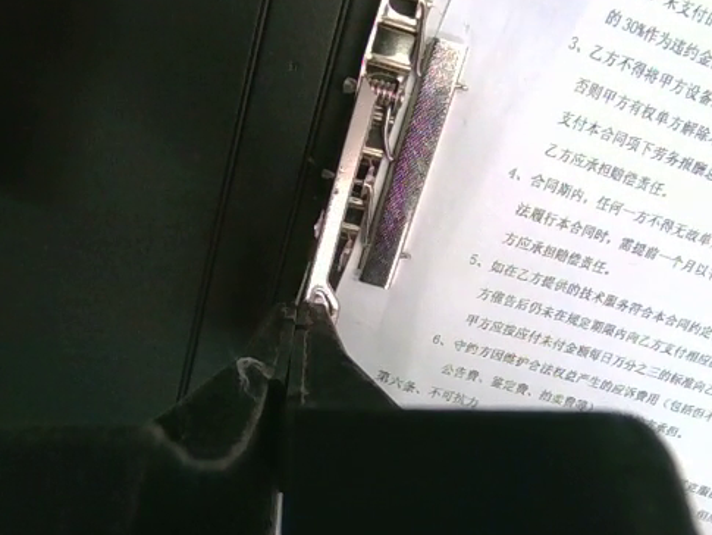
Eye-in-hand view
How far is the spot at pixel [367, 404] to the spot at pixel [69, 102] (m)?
0.13

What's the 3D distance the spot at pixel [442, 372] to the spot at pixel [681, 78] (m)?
0.10

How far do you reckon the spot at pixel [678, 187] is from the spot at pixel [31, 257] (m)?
0.18

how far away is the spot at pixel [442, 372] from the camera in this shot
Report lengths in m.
0.20

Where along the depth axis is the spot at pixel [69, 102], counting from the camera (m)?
0.16

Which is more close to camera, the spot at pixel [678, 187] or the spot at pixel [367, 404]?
spot at pixel [367, 404]

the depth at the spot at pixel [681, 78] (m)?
0.17

